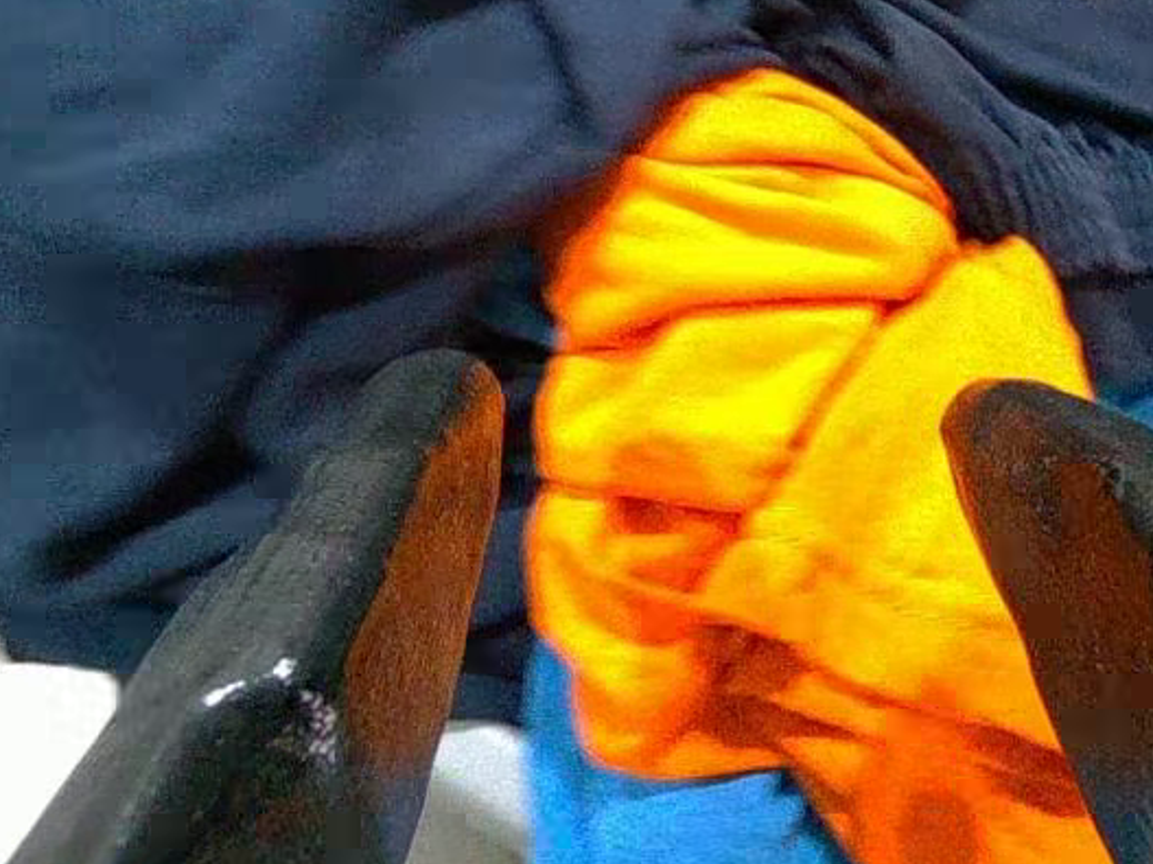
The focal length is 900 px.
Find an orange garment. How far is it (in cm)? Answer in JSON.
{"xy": [760, 587], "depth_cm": 14.7}
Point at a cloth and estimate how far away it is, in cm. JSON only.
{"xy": [615, 827], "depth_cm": 15.1}
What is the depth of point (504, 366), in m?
0.181
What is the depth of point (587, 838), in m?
0.152
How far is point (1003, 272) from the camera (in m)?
0.211
